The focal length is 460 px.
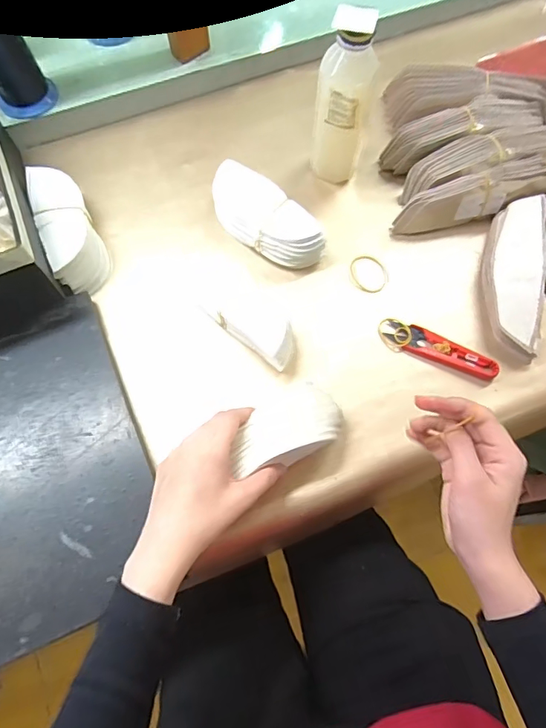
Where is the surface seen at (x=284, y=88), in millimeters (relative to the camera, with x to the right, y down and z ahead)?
(15, -349, 598)

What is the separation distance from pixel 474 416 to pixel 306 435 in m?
0.141

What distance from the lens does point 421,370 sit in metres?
0.474

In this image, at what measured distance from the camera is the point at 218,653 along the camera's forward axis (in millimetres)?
466

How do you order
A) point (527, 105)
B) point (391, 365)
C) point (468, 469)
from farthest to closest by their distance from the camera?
point (527, 105) → point (391, 365) → point (468, 469)

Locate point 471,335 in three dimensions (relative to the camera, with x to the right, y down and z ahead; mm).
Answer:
(209, -30, 492)

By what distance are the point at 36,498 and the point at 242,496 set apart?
0.190 meters

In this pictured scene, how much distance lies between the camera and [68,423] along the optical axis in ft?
1.418

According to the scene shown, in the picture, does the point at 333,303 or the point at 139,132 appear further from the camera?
the point at 139,132

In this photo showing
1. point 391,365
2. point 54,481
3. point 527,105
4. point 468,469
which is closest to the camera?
point 468,469

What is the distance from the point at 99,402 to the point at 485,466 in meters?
0.345

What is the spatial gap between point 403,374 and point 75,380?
32.5cm

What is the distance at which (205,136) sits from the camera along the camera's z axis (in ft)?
1.925

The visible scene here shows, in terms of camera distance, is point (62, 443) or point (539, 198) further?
point (539, 198)

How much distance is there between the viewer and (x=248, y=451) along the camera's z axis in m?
0.399

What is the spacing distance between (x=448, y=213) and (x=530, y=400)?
21.7 centimetres

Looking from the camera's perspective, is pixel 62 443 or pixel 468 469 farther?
pixel 62 443

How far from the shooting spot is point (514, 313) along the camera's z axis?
46.1 cm

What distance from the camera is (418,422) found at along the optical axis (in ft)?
1.302

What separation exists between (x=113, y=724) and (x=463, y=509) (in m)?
0.290

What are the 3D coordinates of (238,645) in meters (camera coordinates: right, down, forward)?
(-0.036, 0.293, 0.476)

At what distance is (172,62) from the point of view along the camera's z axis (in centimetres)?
59.5

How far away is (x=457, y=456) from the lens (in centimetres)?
37.3
